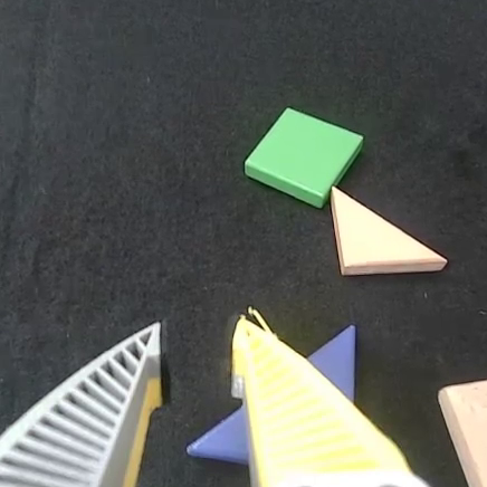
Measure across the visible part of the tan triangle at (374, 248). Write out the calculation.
Actual span ~ 2.2 cm
Opposite edges: (357, 275), (391, 223)
Span in the image = sqrt((391 - 357)**2 + (275 - 223)**2) = 62 px
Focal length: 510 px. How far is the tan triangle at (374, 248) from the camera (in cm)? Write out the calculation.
Distance from the camera = focal length * actual span / span in the image = 510 * 2.2 / 62 = 18.1 cm
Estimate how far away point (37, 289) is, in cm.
19.3
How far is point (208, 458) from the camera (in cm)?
15.7
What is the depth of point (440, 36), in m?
0.24
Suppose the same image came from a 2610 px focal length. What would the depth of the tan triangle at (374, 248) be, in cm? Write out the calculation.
Distance from the camera = focal length * actual span / span in the image = 2610 * 2.2 / 62 = 92.6 cm
